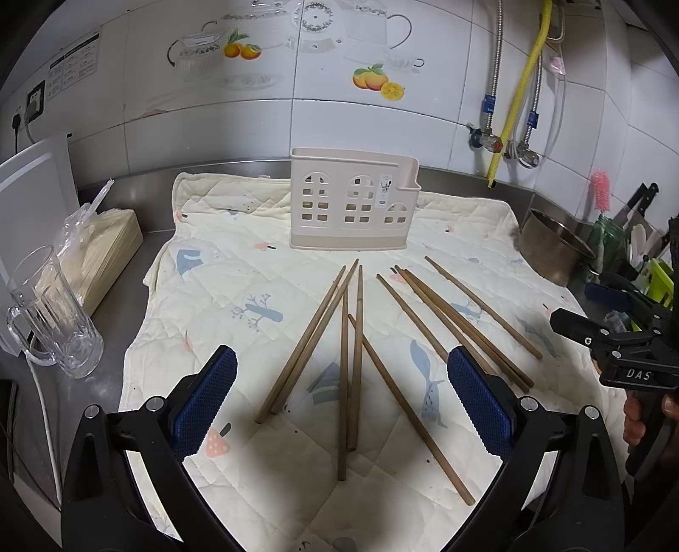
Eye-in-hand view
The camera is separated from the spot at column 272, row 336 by 25.8 cm.
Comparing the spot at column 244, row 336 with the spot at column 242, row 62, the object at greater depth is the spot at column 242, row 62.
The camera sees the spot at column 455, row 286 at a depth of 35.7 cm.
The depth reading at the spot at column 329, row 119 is 40.1 cm.
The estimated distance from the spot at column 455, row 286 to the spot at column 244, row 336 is 29.1 cm.
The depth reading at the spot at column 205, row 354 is 22.6 cm.
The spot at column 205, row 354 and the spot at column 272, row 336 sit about 7.4 cm from each other.
